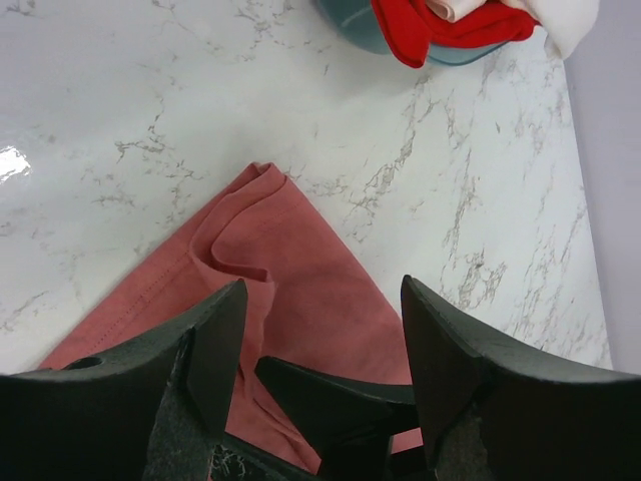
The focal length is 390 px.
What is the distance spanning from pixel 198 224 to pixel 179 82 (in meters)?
0.08

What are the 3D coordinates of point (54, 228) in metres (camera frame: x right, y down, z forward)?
(-0.133, -0.006, 0.190)

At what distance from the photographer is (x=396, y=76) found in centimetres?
31.6

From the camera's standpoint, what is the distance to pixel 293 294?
273mm

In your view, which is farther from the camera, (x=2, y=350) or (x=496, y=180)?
(x=496, y=180)

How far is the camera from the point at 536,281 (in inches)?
19.11

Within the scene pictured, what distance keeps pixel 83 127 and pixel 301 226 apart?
0.13 m

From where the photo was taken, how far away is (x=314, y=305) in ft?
0.93

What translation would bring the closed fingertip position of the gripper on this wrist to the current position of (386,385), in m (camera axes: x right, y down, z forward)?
(0.038, 0.069, 0.088)

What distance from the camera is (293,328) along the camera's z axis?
0.27m

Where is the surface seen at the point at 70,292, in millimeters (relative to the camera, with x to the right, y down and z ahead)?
(-129, 25, 196)

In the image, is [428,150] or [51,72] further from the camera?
[428,150]

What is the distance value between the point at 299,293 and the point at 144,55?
171mm

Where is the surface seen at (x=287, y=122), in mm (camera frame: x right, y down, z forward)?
(-25, -79, 261)

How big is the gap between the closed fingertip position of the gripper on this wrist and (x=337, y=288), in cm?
14.6

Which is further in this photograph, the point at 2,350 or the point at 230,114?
the point at 230,114

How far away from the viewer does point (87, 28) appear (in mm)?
191

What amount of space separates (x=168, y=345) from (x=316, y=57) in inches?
9.48

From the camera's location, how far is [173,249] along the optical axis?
0.22 metres

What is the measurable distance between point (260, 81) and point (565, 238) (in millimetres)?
468

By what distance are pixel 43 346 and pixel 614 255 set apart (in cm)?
68.7

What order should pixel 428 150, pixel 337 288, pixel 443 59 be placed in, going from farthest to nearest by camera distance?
pixel 428 150, pixel 337 288, pixel 443 59

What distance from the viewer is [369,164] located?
1.006ft

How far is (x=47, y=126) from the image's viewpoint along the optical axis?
185mm

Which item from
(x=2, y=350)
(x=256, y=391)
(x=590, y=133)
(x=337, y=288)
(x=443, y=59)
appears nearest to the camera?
(x=2, y=350)

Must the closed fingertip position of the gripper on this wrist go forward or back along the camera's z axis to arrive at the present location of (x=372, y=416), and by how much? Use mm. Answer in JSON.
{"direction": "forward", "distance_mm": 77}

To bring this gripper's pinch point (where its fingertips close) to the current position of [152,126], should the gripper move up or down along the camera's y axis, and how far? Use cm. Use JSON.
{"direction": "up", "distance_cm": 8.1}
